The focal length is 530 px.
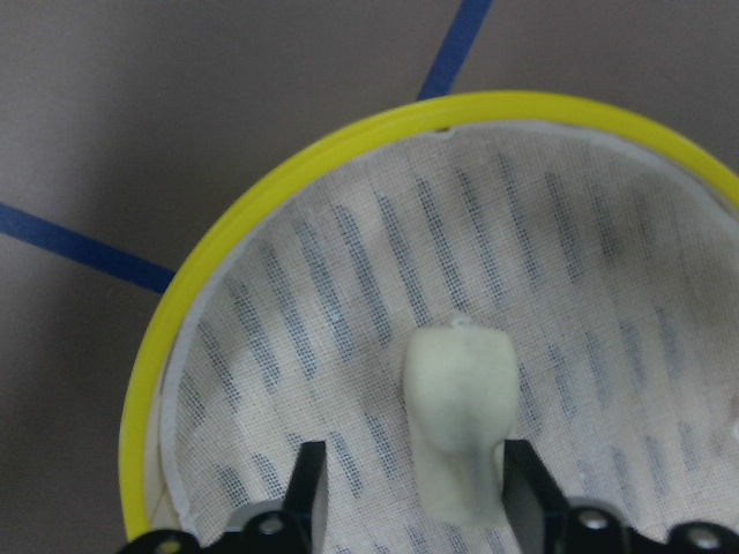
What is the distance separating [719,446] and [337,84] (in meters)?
0.193

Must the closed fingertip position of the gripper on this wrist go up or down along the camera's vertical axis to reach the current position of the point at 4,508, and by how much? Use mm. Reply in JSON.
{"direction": "down", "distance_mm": 33}

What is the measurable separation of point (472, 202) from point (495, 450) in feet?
0.266

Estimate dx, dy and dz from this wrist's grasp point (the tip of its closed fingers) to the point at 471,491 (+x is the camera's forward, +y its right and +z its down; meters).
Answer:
(0.015, 0.020, 0.012)

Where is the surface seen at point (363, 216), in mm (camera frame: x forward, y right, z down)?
(169, -4, -19)

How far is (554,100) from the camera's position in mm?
148

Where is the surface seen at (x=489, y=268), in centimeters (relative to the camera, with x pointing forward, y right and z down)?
(18.2, 3.9, -0.3)

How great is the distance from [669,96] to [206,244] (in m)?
0.181

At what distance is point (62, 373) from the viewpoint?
19.9 cm

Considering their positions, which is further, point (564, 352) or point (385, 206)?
point (564, 352)

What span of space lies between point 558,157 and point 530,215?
0.021m

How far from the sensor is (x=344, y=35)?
186 mm

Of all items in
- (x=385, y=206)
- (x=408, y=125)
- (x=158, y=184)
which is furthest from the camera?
(x=158, y=184)

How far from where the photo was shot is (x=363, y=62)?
189 mm

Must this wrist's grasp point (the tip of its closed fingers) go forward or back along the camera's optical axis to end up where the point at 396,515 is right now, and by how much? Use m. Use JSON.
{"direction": "forward", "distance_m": 0.031}

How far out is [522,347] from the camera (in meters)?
0.190

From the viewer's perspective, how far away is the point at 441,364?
174mm

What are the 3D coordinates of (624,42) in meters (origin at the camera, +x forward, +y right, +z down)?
(0.199, 0.093, -0.088)

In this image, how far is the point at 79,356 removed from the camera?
19.9cm

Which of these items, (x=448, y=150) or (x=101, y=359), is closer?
(x=448, y=150)

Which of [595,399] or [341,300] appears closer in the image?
[341,300]

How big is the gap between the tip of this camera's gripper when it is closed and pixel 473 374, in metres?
0.036

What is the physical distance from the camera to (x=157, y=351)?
147 millimetres

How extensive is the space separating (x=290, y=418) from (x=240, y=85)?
0.380 feet

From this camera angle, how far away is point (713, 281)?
183mm

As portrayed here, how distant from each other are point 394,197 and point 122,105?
9.9 centimetres

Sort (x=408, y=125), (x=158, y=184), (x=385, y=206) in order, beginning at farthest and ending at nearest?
(x=158, y=184)
(x=385, y=206)
(x=408, y=125)
